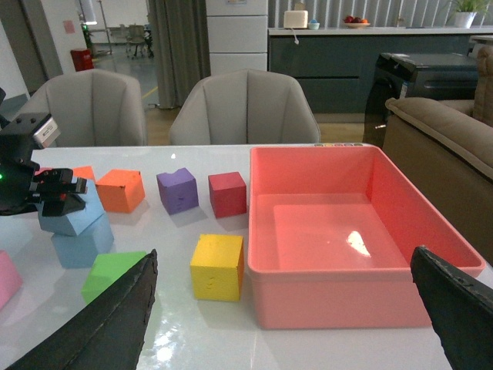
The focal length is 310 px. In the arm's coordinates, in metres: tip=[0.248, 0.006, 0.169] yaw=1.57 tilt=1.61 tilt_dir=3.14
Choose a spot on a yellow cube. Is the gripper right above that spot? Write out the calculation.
Yellow cube: at (217, 266)
Going straight down, the gripper lands: below the image
Gap right in the image ~ -0.050 m
Gap up in the image ~ 0.210 m
Image right, in the arm's axes = (cos(yaw), sin(yaw)) = (cos(1.57), sin(1.57)) = (0.001, 1.000)
Image up, in the arm's axes = (-sin(yaw), cos(yaw)) = (-1.000, 0.001)
Move = gap right * image right + gap up * image up = -0.050 * (0.001, 1.000) + 0.210 * (-1.000, 0.001) = (-0.210, -0.050) m
Target = tip + move = (0.248, 0.006) + (-0.210, -0.050) = (0.038, -0.044) m
Length of the move = sqrt((-0.210)**2 + (-0.050)**2) = 0.216 m
Lined up (within 0.02 m)? 0.216 >= 0.02, so no
